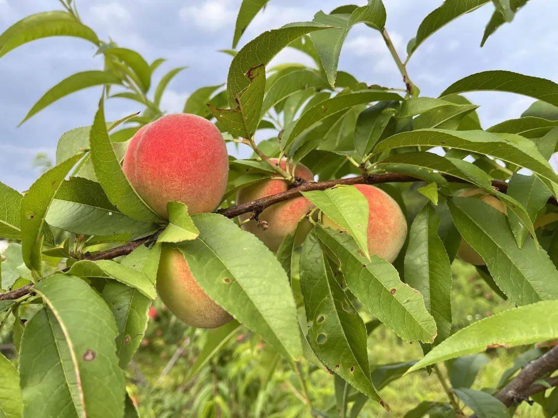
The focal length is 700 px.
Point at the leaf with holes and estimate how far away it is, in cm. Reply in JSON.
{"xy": [334, 321], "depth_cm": 41.9}
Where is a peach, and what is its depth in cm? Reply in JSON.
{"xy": [178, 163], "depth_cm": 41.8}
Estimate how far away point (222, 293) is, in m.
0.358
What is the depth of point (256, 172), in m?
0.487
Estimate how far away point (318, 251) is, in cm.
43.9
